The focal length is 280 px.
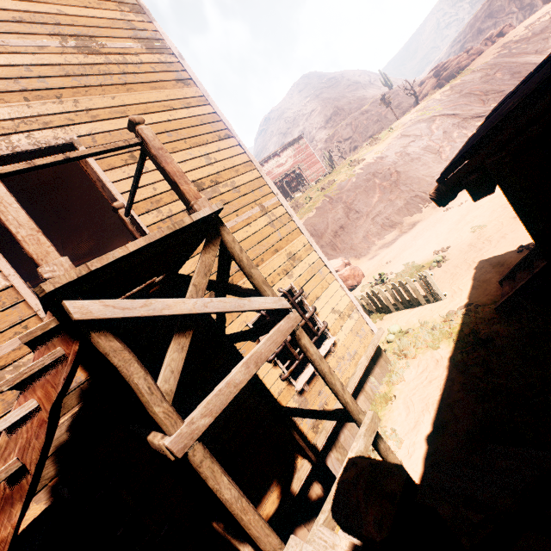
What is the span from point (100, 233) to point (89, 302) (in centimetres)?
1151

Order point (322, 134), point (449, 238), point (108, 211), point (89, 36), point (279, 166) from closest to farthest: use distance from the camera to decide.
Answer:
point (89, 36), point (108, 211), point (449, 238), point (279, 166), point (322, 134)

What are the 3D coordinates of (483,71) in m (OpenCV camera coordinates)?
(18.35, -18.04, 24.31)

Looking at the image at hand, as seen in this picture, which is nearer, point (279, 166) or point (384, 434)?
point (384, 434)

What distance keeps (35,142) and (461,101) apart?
95.9 ft

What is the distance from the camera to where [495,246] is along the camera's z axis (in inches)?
342

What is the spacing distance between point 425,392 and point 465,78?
102 ft

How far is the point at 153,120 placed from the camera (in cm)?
517

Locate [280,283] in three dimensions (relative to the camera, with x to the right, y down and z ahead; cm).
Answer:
(10, 17, 557)

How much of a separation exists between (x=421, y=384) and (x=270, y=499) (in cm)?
370

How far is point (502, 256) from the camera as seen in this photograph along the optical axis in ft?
26.3

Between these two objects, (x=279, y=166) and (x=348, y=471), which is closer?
(x=348, y=471)

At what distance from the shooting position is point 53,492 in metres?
2.93

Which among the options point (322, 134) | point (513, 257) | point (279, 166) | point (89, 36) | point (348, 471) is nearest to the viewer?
point (348, 471)

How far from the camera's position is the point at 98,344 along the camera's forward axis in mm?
1941

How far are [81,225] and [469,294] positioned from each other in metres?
12.8

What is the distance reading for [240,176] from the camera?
5949 millimetres

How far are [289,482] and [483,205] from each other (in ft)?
45.8

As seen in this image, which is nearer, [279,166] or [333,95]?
[279,166]

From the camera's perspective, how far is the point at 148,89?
536cm

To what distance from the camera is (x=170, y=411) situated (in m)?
2.04

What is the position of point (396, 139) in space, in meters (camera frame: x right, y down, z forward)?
(10.26, -11.50, 23.38)

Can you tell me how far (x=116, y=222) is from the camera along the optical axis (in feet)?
38.1
